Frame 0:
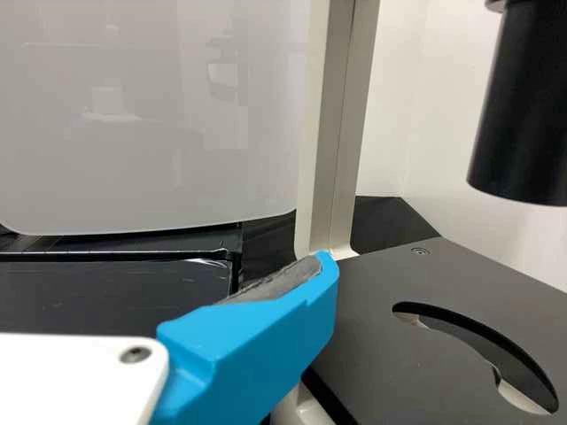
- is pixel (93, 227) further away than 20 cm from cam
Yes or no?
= Yes
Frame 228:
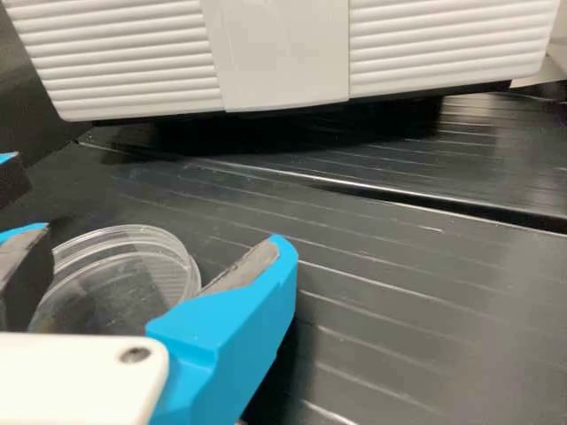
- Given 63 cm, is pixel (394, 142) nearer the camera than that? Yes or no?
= Yes
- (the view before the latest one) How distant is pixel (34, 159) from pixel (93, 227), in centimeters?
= 6.7
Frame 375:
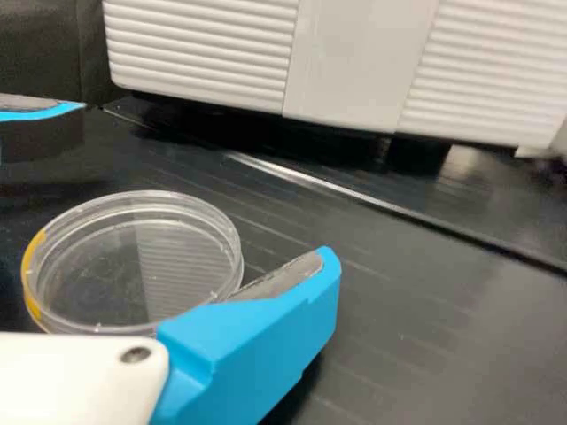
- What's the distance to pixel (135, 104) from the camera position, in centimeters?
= 27.2
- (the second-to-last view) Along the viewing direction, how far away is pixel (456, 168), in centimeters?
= 24.9
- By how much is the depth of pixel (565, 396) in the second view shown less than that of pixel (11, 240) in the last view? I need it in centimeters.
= 3.4
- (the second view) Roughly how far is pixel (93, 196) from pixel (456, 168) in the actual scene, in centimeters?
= 25.3
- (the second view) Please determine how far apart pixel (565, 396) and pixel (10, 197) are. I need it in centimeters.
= 29.2
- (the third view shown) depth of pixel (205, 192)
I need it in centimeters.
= 21.4
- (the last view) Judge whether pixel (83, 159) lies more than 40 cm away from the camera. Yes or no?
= No
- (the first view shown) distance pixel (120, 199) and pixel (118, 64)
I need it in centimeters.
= 10.5
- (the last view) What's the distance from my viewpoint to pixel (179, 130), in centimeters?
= 25.7
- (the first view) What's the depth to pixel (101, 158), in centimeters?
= 30.0
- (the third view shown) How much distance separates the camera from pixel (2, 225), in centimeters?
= 17.7
